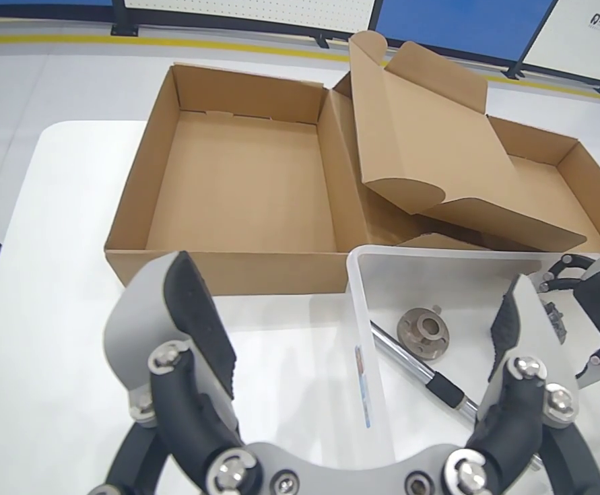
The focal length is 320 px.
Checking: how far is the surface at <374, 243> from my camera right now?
0.32 meters.
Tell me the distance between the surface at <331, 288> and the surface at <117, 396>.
0.22 meters.
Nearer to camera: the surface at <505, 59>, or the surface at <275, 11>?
The surface at <275, 11>.
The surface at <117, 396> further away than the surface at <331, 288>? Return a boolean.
False
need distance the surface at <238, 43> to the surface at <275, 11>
0.28 meters.
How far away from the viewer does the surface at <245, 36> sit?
2.01 meters.
